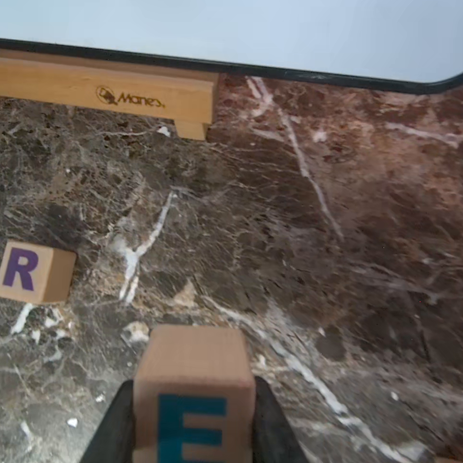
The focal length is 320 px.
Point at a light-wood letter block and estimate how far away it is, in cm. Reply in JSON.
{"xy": [193, 381], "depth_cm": 7.9}
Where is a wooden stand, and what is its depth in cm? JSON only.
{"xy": [151, 91], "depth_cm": 16.1}
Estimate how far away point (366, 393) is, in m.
0.174
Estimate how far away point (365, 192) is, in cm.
19.6
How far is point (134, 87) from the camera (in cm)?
16.1
